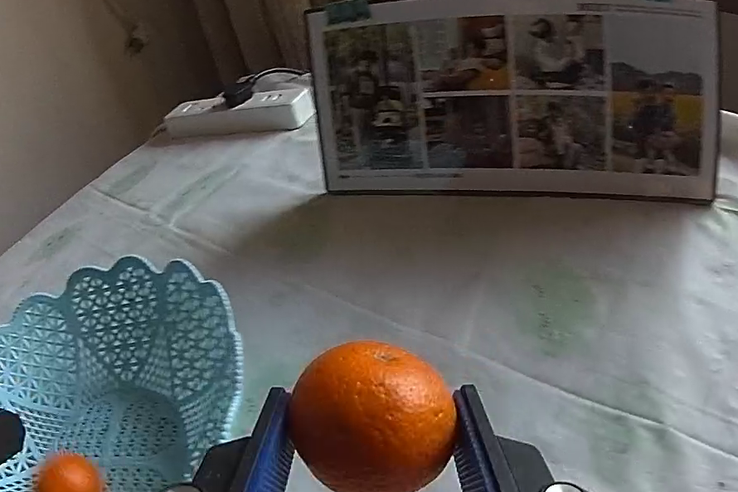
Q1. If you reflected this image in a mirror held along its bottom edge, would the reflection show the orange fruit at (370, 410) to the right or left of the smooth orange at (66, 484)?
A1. right

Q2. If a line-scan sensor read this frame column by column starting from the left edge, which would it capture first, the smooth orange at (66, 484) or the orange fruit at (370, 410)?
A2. the smooth orange

